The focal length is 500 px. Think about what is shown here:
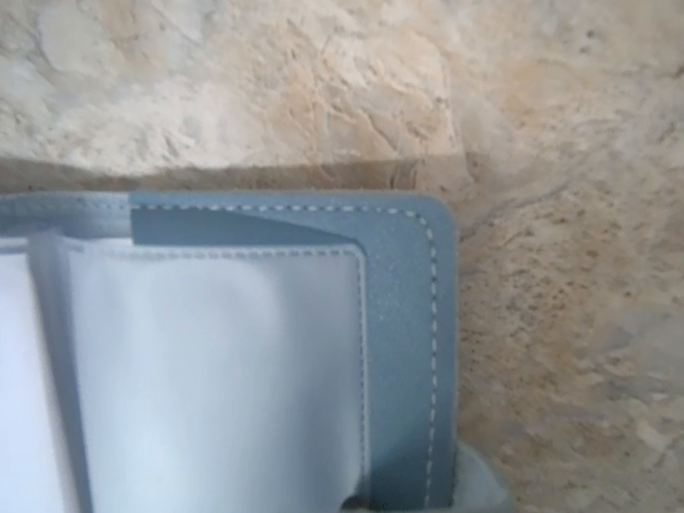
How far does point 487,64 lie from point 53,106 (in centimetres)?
8.0

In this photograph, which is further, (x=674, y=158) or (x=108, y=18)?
(x=108, y=18)

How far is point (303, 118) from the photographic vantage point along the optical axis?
3.45 inches

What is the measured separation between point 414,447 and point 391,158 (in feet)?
0.148

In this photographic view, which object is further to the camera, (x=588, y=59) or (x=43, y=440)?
(x=43, y=440)

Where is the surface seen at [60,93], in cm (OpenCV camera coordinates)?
(-5.1, -2.8, 9.9)

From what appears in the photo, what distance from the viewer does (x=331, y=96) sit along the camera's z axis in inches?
3.36

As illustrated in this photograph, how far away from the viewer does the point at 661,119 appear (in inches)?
2.81

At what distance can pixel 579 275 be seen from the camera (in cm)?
8.0

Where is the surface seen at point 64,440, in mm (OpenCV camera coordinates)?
(-48, 30, 96)

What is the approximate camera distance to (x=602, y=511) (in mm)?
89

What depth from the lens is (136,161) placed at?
0.323 ft

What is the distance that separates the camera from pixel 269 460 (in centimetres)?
8.8

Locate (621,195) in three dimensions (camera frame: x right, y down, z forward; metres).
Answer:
(0.046, -0.009, 0.076)

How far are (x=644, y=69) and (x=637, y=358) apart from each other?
4.5cm

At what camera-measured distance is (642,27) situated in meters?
0.069

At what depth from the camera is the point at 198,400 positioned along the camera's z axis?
0.290 feet

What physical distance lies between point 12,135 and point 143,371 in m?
0.051

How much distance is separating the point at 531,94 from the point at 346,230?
0.118 ft

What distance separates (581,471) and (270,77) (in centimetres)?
8.7
